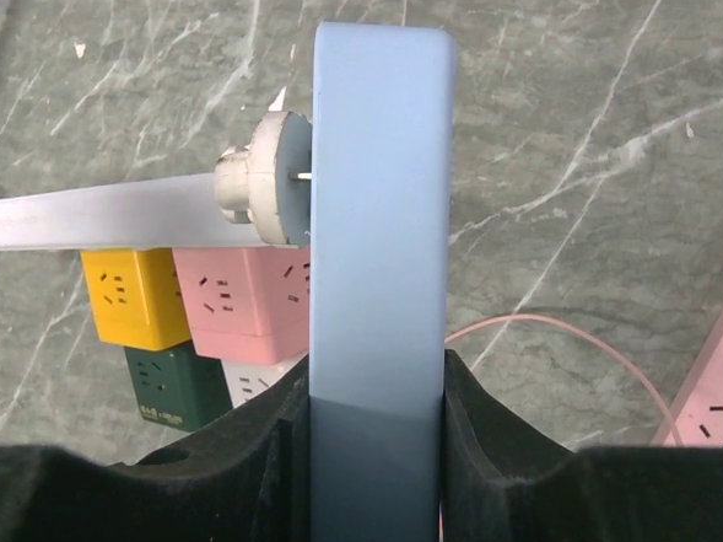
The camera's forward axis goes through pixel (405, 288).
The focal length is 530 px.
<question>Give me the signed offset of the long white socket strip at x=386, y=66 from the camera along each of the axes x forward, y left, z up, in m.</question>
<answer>(0.100, 0.004, 0.042)</answer>
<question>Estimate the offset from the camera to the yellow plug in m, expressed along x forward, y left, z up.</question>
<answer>(0.291, 0.151, 0.007)</answer>
